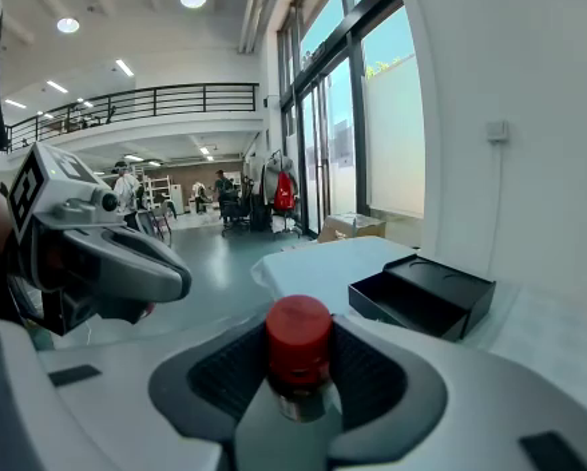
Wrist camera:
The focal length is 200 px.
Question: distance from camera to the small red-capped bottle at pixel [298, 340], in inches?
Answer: Maybe 3.2 inches.

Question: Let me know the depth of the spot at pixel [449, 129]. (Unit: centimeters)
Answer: I'd say 72.9 centimeters.

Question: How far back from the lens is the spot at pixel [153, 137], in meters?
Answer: I'd say 3.856 meters.

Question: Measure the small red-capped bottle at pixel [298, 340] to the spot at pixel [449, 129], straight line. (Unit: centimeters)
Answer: It's about 112.8 centimeters.

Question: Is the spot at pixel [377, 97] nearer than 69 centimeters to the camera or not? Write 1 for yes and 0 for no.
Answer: 0

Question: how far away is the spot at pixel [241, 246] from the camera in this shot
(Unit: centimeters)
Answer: 331.6 centimeters or so.

